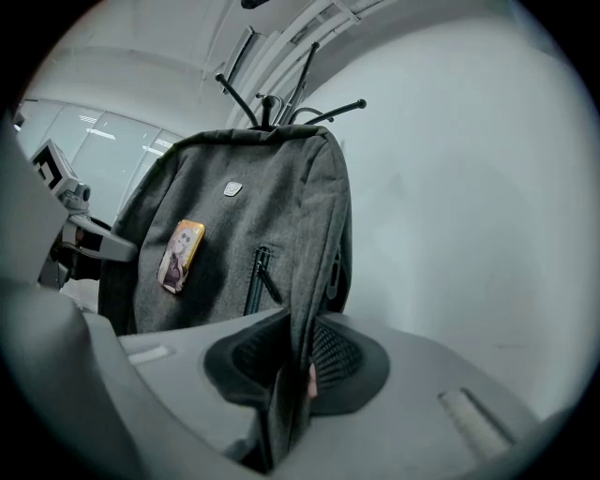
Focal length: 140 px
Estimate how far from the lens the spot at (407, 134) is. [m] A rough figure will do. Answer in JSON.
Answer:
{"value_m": 0.29}
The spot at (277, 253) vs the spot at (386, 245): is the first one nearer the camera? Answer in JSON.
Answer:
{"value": true}
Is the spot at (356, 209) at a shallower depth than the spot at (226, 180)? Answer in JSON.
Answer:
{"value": false}
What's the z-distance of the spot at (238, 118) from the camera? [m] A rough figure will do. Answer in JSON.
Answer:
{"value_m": 1.53}
